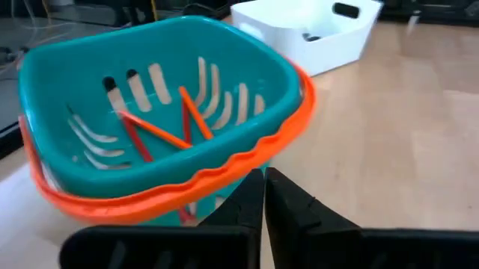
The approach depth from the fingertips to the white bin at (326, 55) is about twenty-seven centimetres.
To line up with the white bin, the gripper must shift right.
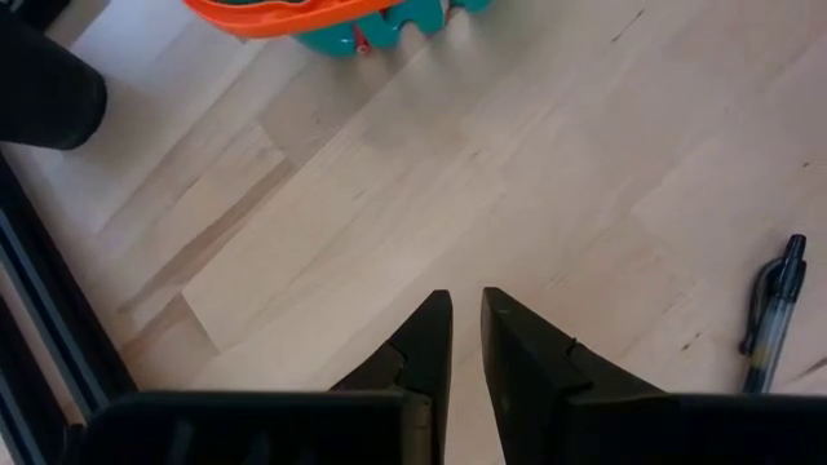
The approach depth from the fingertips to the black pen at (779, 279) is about six centimetres.
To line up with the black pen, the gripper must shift right.
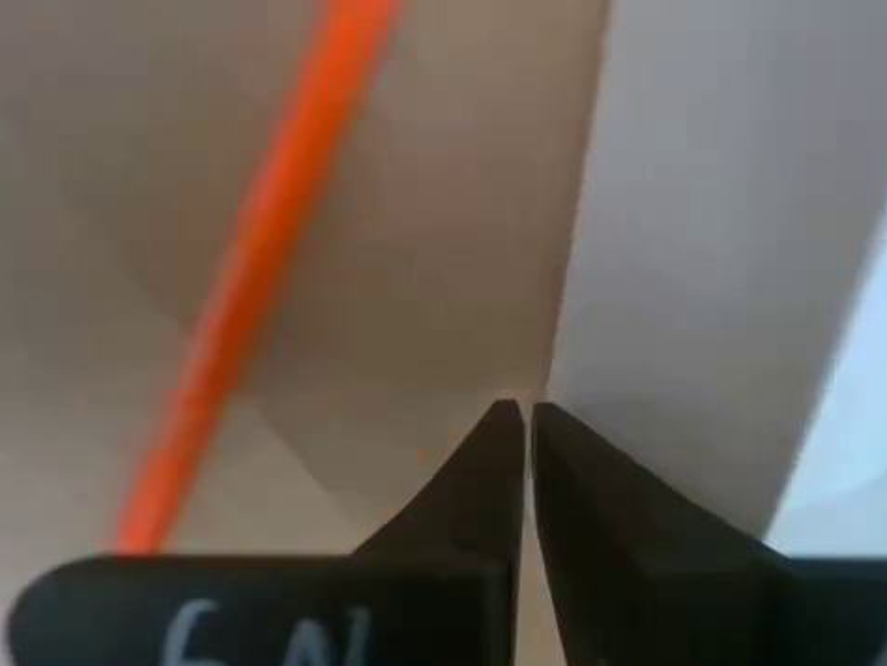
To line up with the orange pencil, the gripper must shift left.
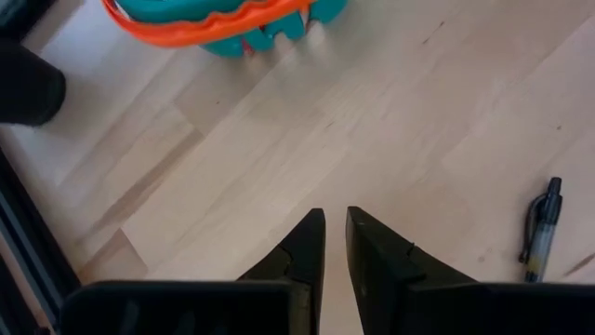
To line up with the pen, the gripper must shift right.
